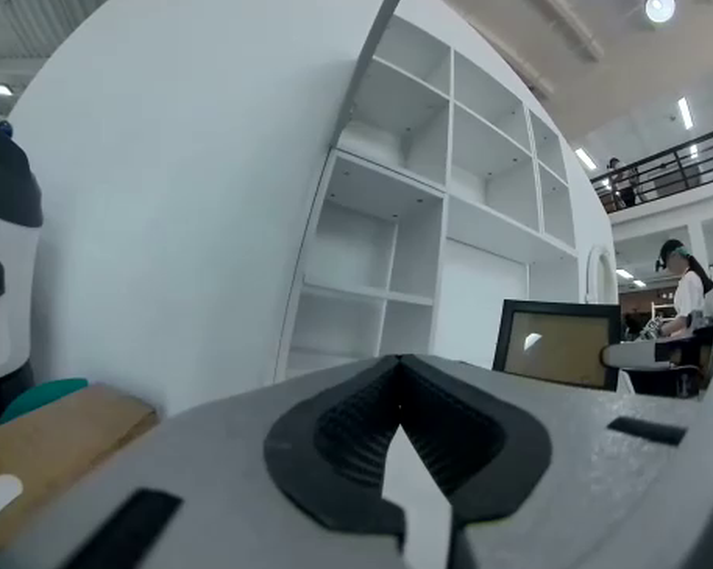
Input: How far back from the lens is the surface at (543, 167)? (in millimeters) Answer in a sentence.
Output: The distance from the camera to the surface at (543, 167) comes out to 655mm.
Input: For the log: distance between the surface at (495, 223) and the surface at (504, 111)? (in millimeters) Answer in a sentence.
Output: The real-world distance between the surface at (495, 223) and the surface at (504, 111) is approximately 629mm.
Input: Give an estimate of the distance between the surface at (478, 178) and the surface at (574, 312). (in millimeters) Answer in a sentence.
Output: Measured in 3D, the distance from the surface at (478, 178) to the surface at (574, 312) is 818mm.
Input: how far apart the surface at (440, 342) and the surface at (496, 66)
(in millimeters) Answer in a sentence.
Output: In the real scene, the surface at (440, 342) and the surface at (496, 66) are separated by 1761mm, point to point.
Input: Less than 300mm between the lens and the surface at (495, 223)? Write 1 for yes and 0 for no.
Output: 0
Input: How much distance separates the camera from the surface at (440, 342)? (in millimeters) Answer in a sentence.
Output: The z-distance from the camera to the surface at (440, 342) is 753mm.
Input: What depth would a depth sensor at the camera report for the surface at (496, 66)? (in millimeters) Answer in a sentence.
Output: The distance between the lens and the surface at (496, 66) is 971mm.
